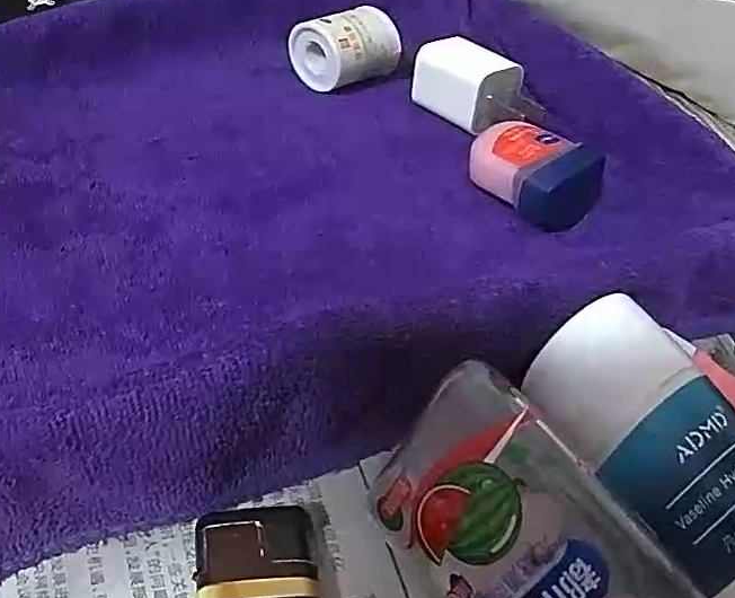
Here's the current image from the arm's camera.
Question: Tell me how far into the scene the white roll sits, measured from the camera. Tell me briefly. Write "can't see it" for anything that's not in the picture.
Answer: About 24.0 cm.

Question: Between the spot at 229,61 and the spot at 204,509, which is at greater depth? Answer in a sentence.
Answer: It would be the spot at 229,61.

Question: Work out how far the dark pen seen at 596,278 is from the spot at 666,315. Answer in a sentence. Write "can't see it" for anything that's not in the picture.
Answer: can't see it

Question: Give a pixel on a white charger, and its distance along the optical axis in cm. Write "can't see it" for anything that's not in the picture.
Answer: 465,79, 23.0 cm

